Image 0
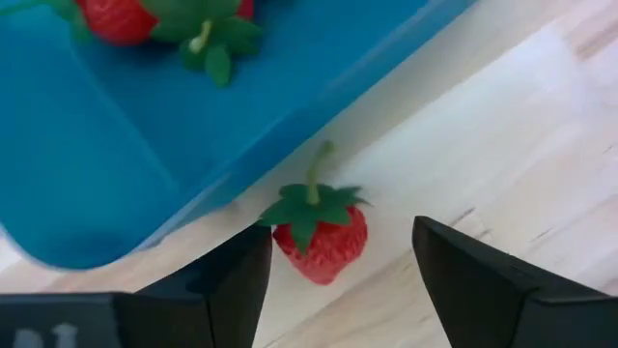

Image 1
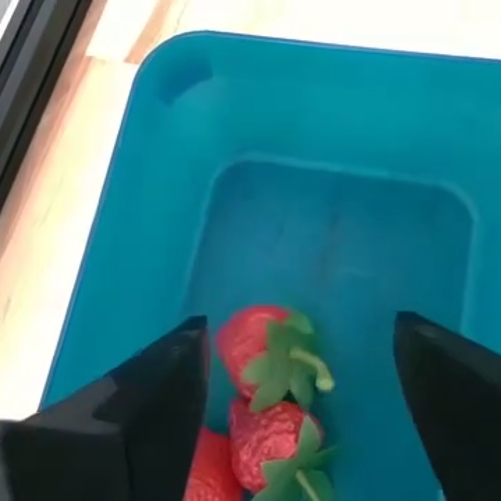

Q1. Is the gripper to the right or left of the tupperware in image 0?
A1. Right

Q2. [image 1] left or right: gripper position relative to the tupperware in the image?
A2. Left

